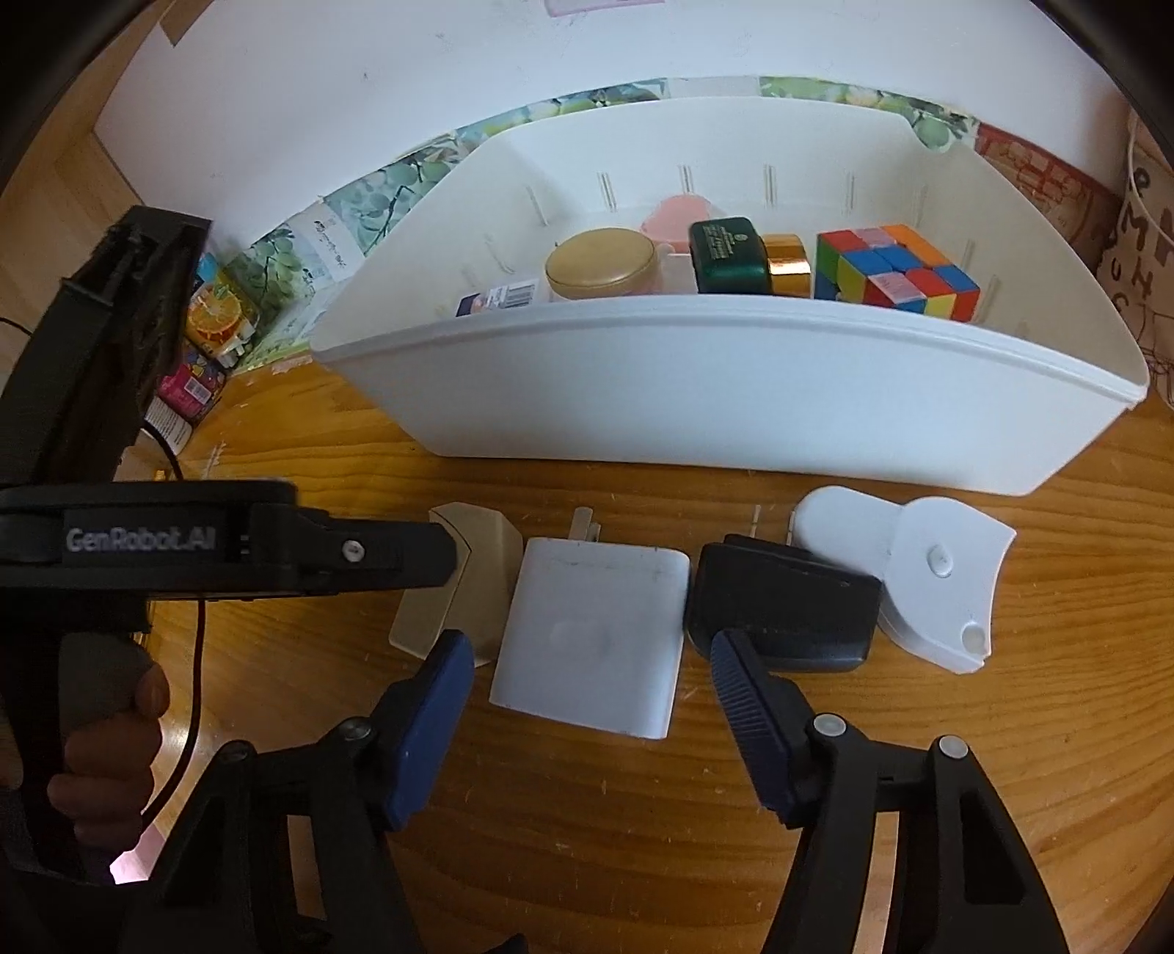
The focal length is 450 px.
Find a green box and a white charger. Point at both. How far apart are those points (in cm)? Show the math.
Green box: pixel (726, 253), depth ≈ 13.5 cm
White charger: pixel (594, 630), depth ≈ 12.8 cm
Offset in the image plane ≈ 13.4 cm
Depth offset = 13.5 - 12.8 = 0.7 cm
Distance = sqrt(offset in the image plane^2 + depth offset^2) = sqrt(13.4^2 + 0.7^2) = 13.4 cm
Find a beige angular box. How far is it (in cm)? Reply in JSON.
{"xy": [478, 579], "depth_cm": 15.1}
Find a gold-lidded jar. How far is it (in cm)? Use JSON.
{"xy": [602, 265], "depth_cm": 18.4}
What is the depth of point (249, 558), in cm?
7.0
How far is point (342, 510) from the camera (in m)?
0.220
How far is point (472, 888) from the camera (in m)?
0.122
